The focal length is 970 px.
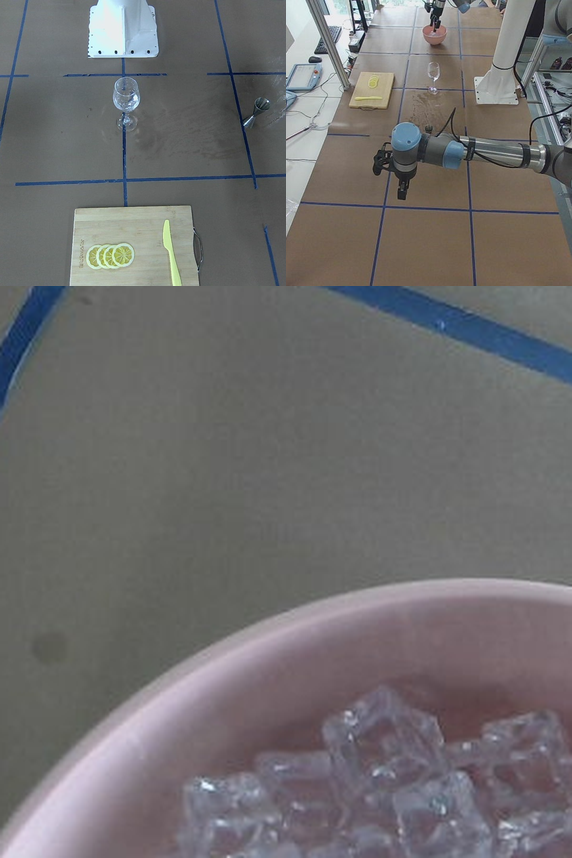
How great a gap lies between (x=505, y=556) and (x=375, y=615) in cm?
10.2

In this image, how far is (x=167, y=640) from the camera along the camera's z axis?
27.5 cm

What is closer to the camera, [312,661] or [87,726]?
[312,661]

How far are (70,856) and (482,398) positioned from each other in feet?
0.57

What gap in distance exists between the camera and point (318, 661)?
20.4cm

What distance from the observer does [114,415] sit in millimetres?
287

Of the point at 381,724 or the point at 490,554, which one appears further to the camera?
the point at 490,554

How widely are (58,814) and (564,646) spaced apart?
0.10 meters

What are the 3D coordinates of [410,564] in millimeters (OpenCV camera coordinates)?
(36, -2, 280)

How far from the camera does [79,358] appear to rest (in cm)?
29.1

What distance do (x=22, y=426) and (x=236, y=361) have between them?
65 millimetres

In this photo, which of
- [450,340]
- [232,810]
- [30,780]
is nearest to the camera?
[232,810]

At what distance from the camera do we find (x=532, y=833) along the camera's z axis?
0.23 meters

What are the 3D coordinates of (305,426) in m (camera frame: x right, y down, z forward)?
(0.006, -0.043, 0.287)

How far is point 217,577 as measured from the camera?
0.28 metres

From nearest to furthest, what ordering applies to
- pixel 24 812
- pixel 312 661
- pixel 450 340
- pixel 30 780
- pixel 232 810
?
pixel 24 812
pixel 312 661
pixel 232 810
pixel 30 780
pixel 450 340

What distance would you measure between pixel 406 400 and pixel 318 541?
51mm

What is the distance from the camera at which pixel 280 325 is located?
293mm

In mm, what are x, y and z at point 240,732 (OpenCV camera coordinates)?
(-10, 36, 220)

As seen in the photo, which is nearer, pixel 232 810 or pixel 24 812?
pixel 24 812

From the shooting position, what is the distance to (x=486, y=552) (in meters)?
0.28

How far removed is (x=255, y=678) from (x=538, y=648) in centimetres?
6.0

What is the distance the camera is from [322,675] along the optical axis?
0.21m
